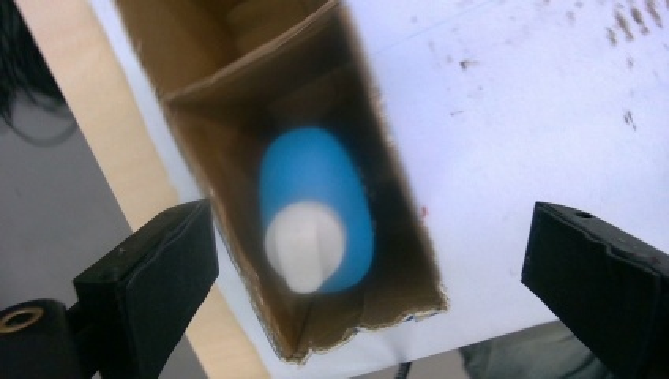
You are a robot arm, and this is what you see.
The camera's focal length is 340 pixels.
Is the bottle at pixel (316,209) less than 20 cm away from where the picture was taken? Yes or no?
yes

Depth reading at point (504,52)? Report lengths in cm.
29.0 cm

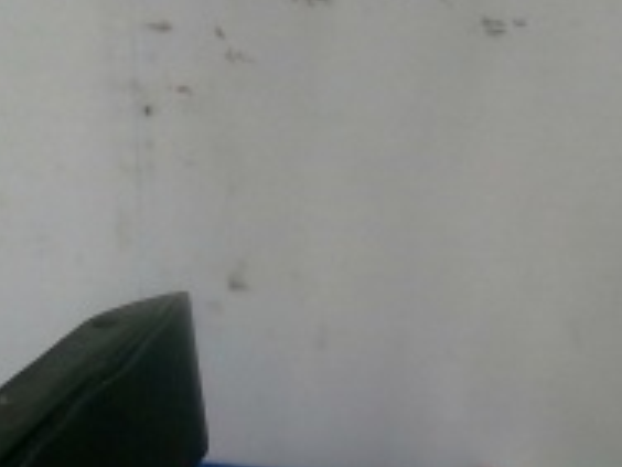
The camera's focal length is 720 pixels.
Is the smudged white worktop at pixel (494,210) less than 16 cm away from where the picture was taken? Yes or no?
no

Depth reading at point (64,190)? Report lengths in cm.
31.4 cm

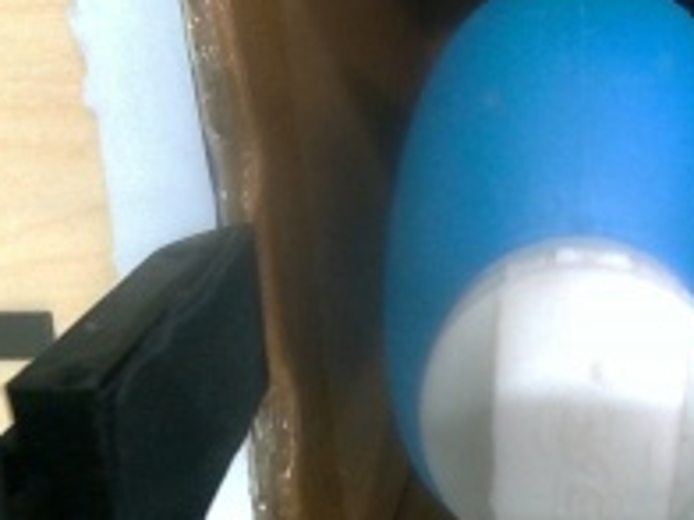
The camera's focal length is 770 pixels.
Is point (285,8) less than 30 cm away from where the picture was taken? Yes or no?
yes

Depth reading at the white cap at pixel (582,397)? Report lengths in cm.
5.7 cm

